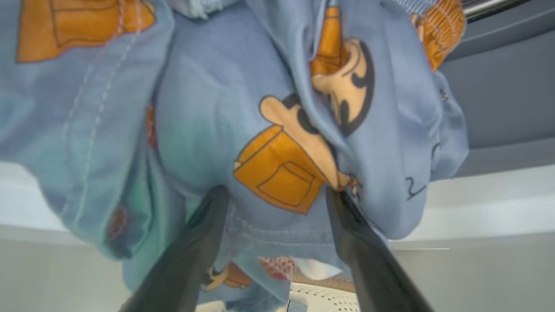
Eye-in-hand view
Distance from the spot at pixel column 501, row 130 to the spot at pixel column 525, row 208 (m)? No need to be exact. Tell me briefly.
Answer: 0.09 meters or so.
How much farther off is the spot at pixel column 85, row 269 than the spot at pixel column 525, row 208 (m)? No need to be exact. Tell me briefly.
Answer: About 0.23 meters further away.
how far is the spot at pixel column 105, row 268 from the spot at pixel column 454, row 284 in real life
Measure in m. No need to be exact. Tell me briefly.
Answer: Roughly 0.54 meters.
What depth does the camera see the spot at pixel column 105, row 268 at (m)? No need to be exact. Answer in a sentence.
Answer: The spot at pixel column 105, row 268 sits about 0.37 meters away.
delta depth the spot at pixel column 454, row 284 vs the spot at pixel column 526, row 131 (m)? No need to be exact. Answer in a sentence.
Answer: It's 0.29 meters deeper.
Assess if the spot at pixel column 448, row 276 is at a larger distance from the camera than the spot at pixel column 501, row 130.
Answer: Yes
